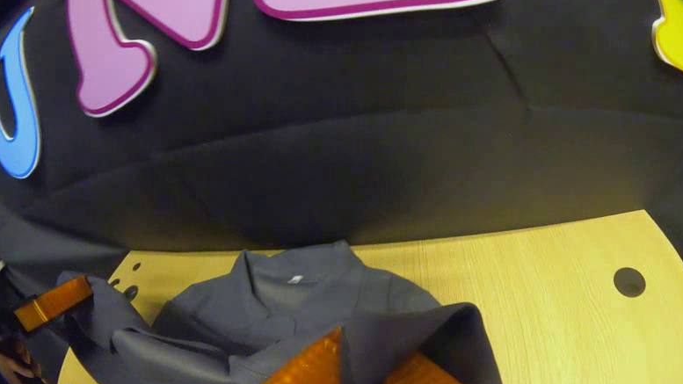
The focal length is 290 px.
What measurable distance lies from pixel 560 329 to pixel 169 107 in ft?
1.563

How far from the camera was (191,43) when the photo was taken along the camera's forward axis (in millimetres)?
159

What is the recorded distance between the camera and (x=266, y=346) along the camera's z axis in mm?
286

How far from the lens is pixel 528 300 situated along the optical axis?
259 mm

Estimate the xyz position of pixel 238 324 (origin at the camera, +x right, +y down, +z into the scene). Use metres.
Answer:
(-0.140, 0.199, 0.322)

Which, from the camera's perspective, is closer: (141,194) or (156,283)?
(141,194)

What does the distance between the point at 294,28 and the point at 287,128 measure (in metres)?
0.099

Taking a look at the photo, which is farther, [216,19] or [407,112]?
[407,112]

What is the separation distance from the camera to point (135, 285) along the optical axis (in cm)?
44.6

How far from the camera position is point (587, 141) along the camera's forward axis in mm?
210

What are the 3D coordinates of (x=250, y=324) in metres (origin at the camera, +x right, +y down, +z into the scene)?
(-0.121, 0.195, 0.318)

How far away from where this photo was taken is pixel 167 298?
403mm

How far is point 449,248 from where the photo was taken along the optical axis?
1.218 ft

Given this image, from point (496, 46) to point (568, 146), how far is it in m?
0.154

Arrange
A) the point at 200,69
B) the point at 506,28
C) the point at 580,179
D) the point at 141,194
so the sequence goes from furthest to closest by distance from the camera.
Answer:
1. the point at 141,194
2. the point at 580,179
3. the point at 200,69
4. the point at 506,28

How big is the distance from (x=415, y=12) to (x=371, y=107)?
9.3cm

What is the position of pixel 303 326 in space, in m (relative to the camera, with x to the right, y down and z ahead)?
(-0.047, 0.183, 0.303)

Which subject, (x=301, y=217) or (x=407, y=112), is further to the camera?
(x=301, y=217)

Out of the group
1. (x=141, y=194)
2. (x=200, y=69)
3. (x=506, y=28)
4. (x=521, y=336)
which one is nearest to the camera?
(x=506, y=28)

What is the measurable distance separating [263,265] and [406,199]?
0.244m

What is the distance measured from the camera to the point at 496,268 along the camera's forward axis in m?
0.318

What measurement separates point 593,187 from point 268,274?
486mm

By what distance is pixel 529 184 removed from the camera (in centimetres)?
27.4
